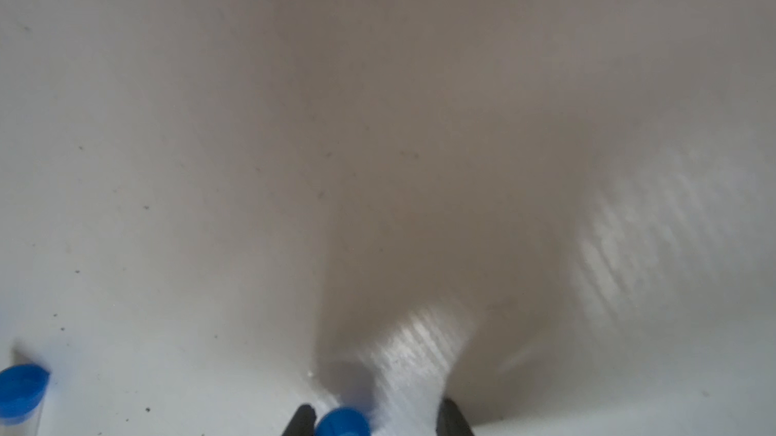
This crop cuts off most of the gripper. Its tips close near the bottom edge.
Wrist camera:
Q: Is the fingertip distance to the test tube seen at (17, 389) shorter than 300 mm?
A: Yes
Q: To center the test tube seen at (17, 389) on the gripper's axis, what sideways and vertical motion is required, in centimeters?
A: Left 13.6 cm / down 2.3 cm.
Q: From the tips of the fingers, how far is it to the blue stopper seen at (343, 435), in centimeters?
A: 0.9 cm.
